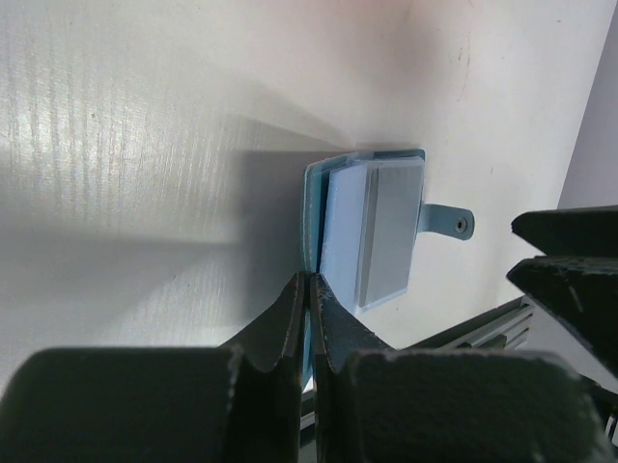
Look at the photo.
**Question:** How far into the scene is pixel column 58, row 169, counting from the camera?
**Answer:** Roughly 10.9 cm.

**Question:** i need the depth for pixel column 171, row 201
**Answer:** I'd say 13.8 cm.

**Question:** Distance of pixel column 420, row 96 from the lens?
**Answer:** Its depth is about 24.3 cm.

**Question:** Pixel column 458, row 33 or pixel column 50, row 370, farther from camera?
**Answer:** Pixel column 458, row 33, it's more distant.

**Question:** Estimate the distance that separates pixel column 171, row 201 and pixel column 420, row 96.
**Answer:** They're about 17.8 cm apart.

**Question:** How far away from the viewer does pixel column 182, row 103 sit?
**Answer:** Estimated at 13.2 cm.

